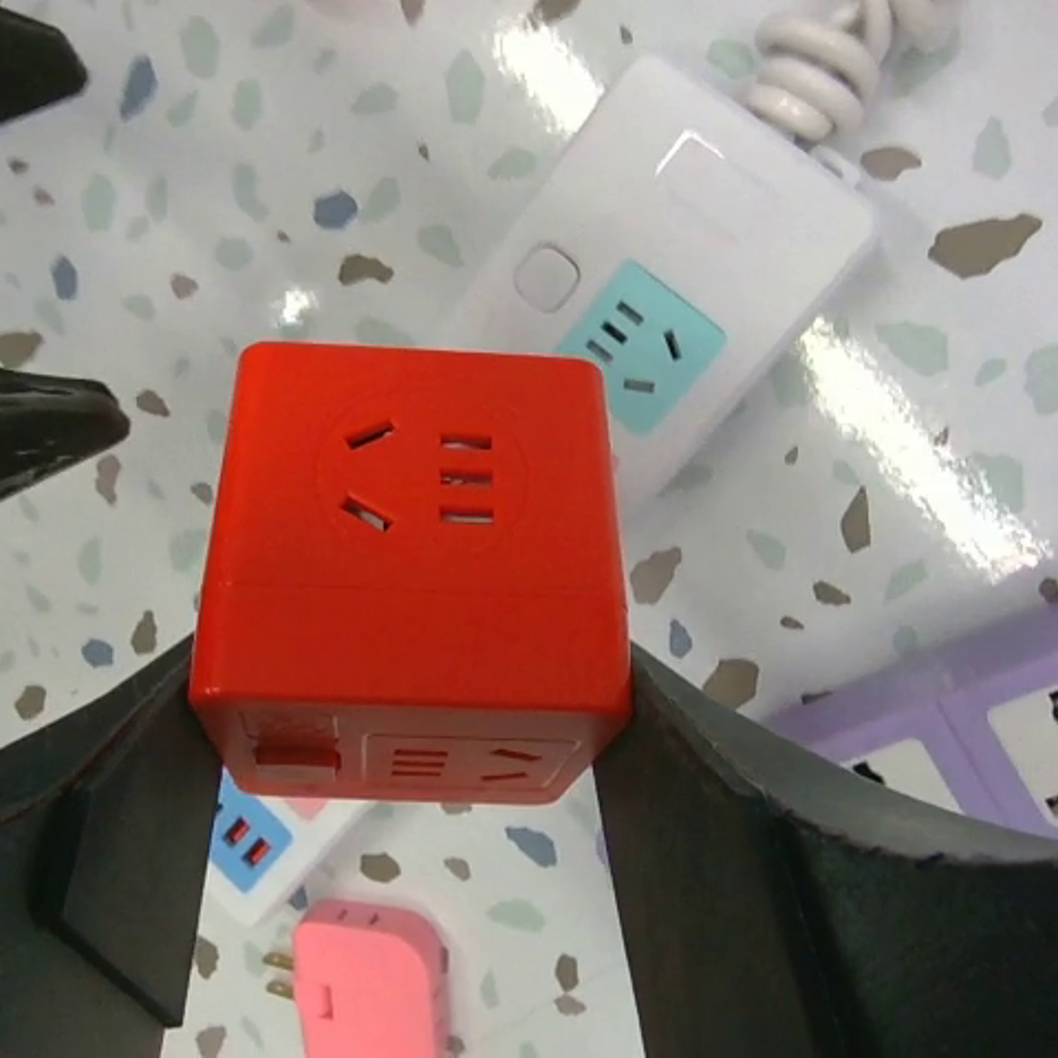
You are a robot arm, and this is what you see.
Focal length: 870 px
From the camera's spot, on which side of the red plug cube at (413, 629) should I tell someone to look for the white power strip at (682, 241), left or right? Right.
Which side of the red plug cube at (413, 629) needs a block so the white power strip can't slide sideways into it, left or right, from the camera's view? Right.
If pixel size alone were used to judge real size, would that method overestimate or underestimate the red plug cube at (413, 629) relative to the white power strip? Overestimate.
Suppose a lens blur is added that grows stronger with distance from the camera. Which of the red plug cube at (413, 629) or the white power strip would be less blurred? The red plug cube.
